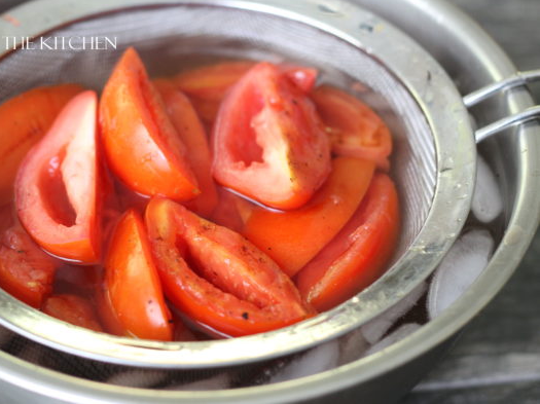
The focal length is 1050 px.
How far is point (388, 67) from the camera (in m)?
0.417
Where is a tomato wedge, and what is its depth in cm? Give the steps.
Location: (65, 185)
Opposite edges: (59, 257), (75, 97)
Apparent size = sqrt((75 - 59)^2 + (257 - 97)^2) = 161 px
True size ≈ 5.9 cm
Distance from the camera = focal length * true size / apparent size = 1050 * 5.9 / 161 = 38.5 cm
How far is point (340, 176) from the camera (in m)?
0.395
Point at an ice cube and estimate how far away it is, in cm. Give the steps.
Location: (459, 269)
Opposite edges: (428, 313), (486, 230)
Apparent size = sqrt((486 - 428)^2 + (313 - 230)^2) = 101 px
True size ≈ 3.5 cm
Distance from the camera = focal length * true size / apparent size = 1050 * 3.5 / 101 = 36.4 cm
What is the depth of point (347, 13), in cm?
43.5
